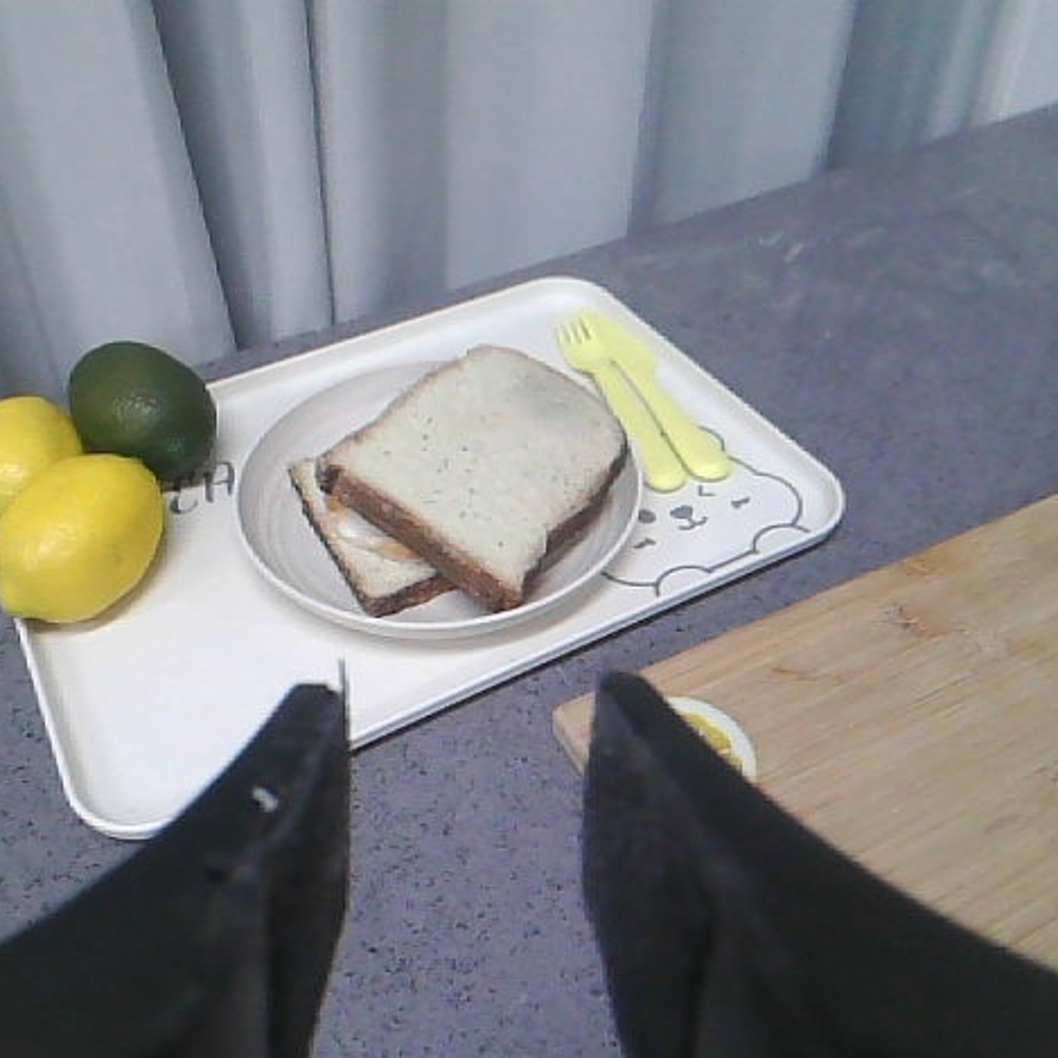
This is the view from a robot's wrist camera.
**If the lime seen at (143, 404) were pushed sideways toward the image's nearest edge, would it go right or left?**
left

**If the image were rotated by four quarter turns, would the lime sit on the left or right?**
left

